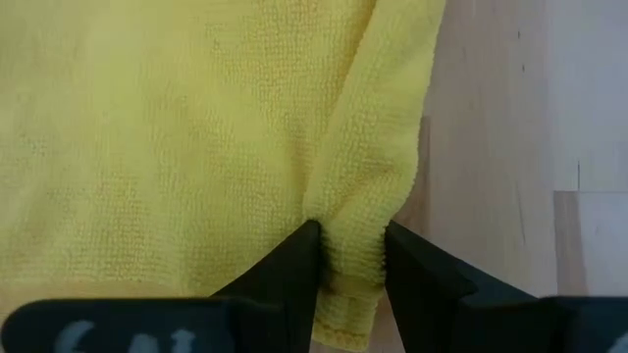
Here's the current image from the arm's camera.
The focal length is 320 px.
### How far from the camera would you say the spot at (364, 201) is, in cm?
9.5 cm

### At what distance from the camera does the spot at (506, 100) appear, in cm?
11.0 cm

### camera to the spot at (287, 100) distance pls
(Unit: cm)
11.1 cm

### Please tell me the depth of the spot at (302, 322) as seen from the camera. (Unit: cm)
7.4 cm

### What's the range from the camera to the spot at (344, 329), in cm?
10.0 cm

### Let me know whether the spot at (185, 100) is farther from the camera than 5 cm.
yes

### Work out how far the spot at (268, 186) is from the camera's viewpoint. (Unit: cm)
10.7 cm

